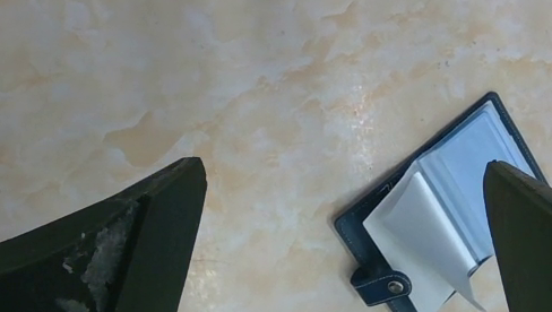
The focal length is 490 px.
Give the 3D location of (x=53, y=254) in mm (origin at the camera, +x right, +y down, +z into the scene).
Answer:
(-35, 15, 84)

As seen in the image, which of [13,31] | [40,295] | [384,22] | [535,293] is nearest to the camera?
[40,295]

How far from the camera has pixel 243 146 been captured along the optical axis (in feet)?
1.031

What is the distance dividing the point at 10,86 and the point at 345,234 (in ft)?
0.710

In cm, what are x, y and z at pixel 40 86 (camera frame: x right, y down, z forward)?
(-12.9, -3.9, 28.5)

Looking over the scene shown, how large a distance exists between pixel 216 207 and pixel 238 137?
0.045 m

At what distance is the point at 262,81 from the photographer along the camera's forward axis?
12.24 inches

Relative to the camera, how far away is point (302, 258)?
1.090 ft

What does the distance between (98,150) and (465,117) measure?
0.246m

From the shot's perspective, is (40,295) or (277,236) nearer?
(40,295)

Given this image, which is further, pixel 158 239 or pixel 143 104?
pixel 143 104

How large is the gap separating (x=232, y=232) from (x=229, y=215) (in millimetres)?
11

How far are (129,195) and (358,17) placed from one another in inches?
9.47

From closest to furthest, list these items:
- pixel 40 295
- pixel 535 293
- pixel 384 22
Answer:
pixel 40 295 → pixel 535 293 → pixel 384 22

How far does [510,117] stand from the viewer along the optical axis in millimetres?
352

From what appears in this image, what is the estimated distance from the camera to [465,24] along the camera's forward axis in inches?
13.22

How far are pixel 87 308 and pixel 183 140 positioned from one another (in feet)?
0.719

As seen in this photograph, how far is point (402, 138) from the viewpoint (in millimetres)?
336

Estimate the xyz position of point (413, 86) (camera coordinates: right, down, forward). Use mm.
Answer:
(97, -49, 334)

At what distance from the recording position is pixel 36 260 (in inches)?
3.18

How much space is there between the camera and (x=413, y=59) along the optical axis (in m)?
0.331

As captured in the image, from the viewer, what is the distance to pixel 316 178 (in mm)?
327
